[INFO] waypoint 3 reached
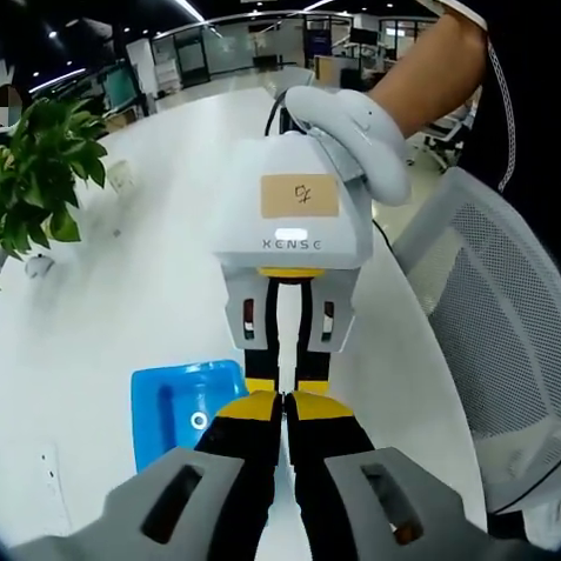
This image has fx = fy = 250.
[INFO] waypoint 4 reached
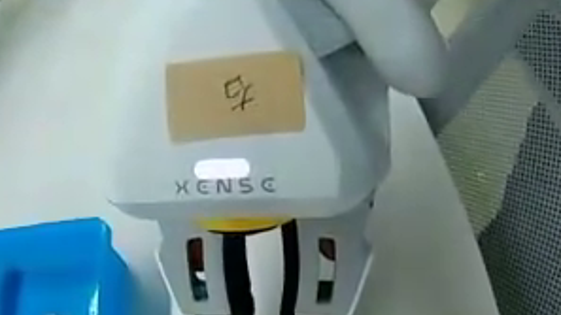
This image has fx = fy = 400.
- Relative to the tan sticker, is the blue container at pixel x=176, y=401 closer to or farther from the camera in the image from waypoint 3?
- Farther
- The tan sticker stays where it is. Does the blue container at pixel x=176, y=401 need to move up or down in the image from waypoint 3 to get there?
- Up
